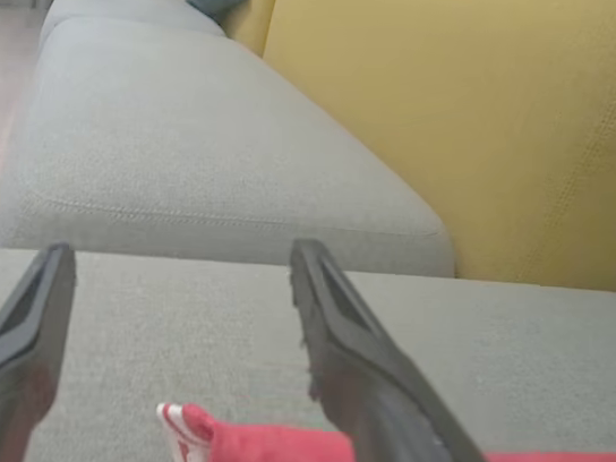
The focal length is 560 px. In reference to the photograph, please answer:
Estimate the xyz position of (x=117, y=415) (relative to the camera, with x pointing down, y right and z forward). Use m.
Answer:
(0.093, -0.095, 0.268)

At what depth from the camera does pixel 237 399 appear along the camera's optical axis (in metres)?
0.304

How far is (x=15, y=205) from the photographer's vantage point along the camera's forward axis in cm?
53.9

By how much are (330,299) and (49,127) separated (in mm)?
666

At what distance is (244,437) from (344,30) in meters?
1.055

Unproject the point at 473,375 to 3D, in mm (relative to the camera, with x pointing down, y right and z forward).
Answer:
(92, 103, 389)

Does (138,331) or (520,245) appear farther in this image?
(520,245)

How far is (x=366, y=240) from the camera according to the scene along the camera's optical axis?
67.4cm

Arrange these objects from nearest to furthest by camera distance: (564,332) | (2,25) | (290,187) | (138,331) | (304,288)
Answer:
(304,288) → (138,331) → (564,332) → (290,187) → (2,25)

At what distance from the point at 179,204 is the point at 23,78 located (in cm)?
167.8

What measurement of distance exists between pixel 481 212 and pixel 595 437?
431 mm

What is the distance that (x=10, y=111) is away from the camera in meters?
1.561

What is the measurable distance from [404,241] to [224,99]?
14.71 inches

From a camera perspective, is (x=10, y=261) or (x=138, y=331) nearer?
(x=138, y=331)

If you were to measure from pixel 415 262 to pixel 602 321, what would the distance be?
0.215 metres

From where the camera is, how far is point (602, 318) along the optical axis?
0.545 m

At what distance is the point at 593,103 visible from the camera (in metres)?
0.655

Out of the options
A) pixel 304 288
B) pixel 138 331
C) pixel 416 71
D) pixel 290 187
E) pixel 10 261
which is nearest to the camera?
pixel 304 288

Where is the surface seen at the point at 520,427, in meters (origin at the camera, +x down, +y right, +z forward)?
(0.113, 0.119, 0.354)

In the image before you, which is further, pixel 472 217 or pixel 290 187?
pixel 472 217

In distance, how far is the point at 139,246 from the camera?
0.557m

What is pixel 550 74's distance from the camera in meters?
0.693

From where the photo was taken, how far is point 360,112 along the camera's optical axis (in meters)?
1.057
